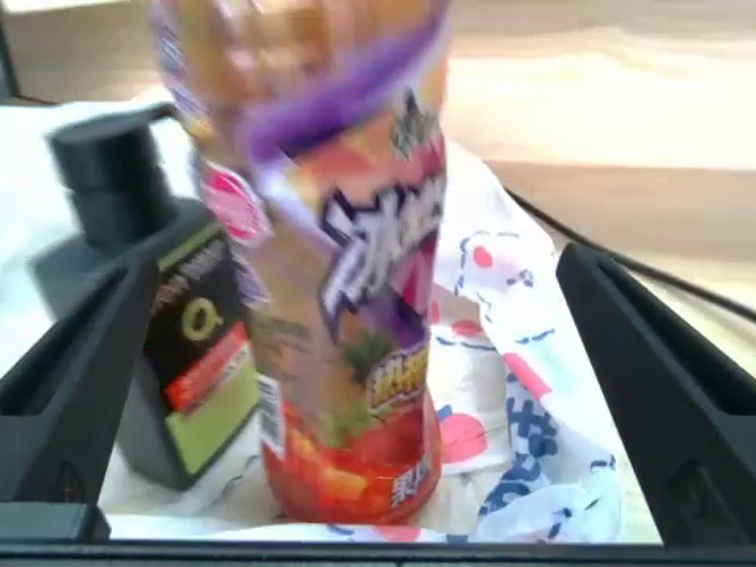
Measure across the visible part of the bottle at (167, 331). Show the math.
Physical size ≈ 13.5 cm
Endpoints: (66, 127), (225, 448)
Size in pixels = √((225 - 66)² + (448 - 127)²) = 358 px
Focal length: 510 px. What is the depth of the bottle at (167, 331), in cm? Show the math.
Depth = focal length × physical size / size in pixels = 510 × 13.5 / 358 = 19.2 cm
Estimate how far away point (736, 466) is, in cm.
6.8
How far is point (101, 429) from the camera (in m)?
0.087
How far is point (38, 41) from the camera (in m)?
0.516
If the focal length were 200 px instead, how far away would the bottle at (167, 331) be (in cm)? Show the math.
Depth = focal length × physical size / size in pixels = 200 × 13.5 / 358 = 7.5 cm
